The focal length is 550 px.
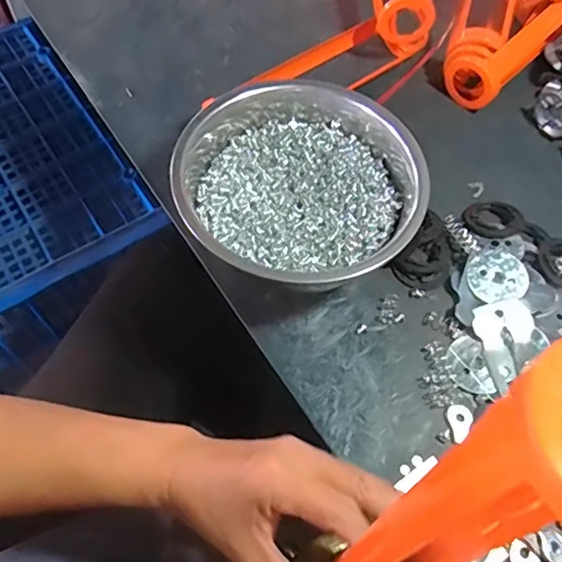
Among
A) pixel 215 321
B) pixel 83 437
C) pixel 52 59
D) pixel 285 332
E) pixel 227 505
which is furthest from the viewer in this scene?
pixel 52 59

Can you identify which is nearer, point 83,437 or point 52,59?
point 83,437

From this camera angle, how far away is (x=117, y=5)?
59.1 cm

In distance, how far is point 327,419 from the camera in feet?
1.281

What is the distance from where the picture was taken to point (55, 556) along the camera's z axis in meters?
0.427

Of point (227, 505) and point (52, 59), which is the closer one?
point (227, 505)

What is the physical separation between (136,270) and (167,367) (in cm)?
10.6

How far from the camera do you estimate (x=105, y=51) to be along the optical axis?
55.5 centimetres

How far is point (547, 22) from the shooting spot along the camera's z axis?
0.532 meters

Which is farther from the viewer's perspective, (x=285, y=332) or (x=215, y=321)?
(x=215, y=321)

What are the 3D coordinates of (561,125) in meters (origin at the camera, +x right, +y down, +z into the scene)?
(0.264, -0.147, 0.517)

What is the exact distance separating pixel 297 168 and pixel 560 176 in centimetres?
25.9

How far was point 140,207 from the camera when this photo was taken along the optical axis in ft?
2.340

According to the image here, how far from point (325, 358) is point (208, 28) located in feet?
1.256

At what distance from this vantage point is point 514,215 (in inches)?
18.90

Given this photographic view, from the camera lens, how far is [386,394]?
405 millimetres

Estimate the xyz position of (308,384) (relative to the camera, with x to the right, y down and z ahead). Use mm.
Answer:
(20, 76, 403)

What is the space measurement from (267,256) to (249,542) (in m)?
0.189

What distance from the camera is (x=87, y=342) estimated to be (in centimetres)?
52.0

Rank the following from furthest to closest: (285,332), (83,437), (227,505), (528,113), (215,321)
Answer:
(528,113), (215,321), (285,332), (83,437), (227,505)

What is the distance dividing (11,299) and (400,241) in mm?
469

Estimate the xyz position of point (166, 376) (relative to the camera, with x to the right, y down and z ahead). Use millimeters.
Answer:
(-102, 85, 492)

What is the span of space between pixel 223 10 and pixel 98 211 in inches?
11.45
